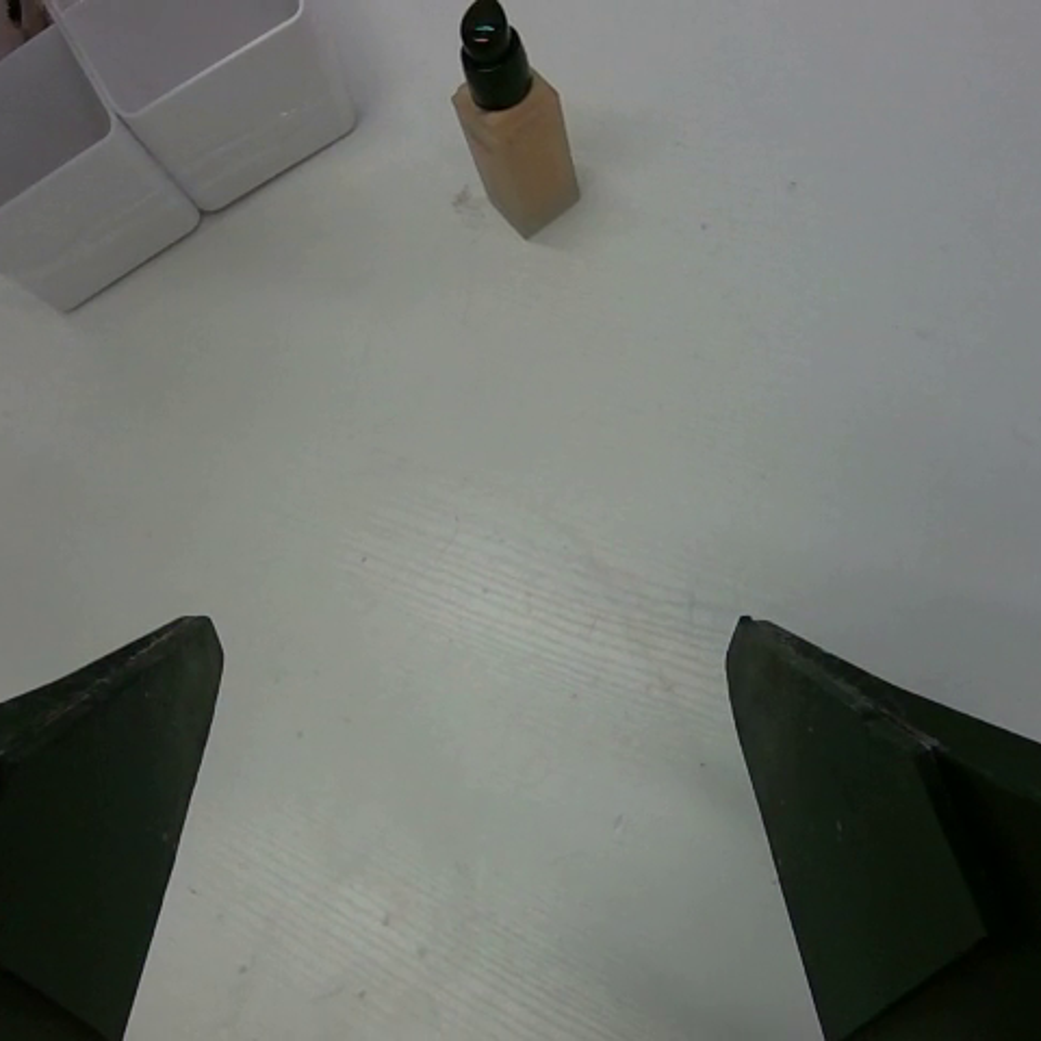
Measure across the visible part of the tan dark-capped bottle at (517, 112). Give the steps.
Actual span ≈ 3.9 cm
Endpoints: (463, 133), (558, 97)
Span in pixels = √((558 - 463)² + (133 - 97)²) = 102 px
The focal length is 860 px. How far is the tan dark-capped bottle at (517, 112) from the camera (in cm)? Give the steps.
Distance from the camera = focal length × actual span / span in pixels = 860 × 3.9 / 102 = 32.9 cm
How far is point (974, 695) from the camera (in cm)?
28.4
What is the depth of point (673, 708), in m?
0.307
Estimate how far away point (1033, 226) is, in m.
0.323
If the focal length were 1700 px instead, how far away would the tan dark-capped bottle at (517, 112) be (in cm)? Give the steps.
Distance from the camera = focal length × actual span / span in pixels = 1700 × 3.9 / 102 = 65.0 cm
